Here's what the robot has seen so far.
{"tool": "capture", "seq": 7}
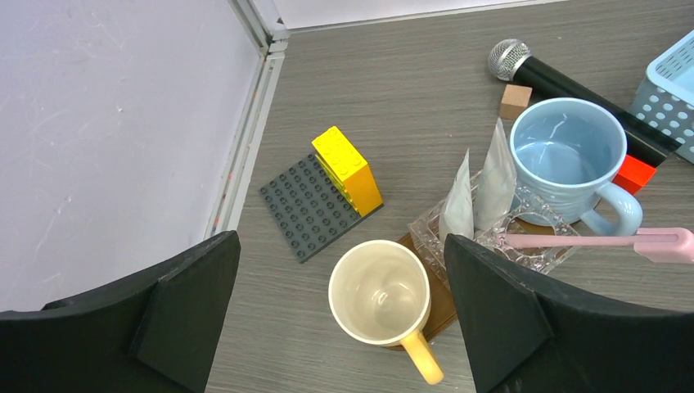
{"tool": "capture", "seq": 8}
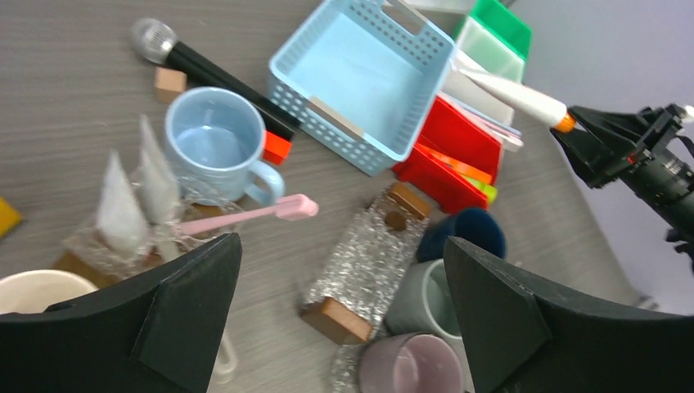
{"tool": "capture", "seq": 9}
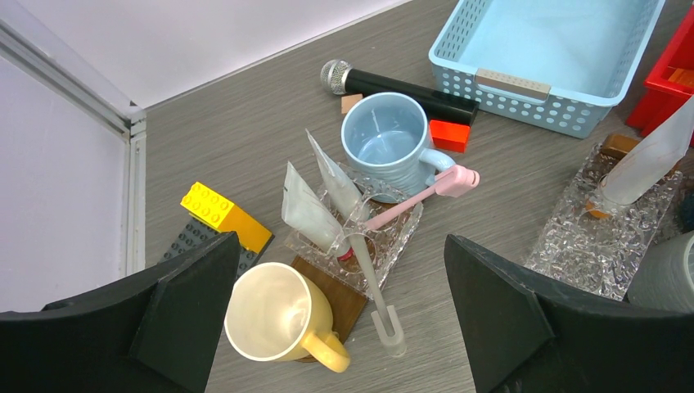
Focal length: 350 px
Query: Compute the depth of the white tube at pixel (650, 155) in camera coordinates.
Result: Around 25.7 cm.
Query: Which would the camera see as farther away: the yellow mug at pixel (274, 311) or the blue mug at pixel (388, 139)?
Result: The blue mug lies farther out.
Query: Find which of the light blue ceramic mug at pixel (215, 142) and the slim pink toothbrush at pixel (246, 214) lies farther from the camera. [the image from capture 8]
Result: The light blue ceramic mug, I'd say.
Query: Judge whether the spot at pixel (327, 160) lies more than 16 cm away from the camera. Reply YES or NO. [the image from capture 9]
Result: YES
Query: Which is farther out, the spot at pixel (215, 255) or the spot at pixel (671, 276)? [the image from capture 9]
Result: The spot at pixel (671, 276), I'd say.
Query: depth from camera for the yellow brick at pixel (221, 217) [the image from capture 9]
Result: Estimated at 37.7 cm.
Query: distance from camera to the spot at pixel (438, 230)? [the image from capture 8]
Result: It's about 47.2 cm away.
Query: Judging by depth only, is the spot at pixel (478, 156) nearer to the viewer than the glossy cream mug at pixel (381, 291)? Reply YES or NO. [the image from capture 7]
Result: NO
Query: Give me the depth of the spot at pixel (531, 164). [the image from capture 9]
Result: It's roughly 42.6 cm from the lens.
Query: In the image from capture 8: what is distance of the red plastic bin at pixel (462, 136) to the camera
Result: Roughly 57.1 cm.
